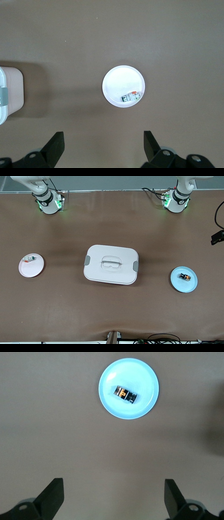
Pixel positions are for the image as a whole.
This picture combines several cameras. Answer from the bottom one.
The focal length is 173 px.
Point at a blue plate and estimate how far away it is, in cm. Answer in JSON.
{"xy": [128, 388], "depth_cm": 54.5}
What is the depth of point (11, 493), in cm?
65.0
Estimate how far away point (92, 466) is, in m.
0.614
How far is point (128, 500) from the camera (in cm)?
64.0
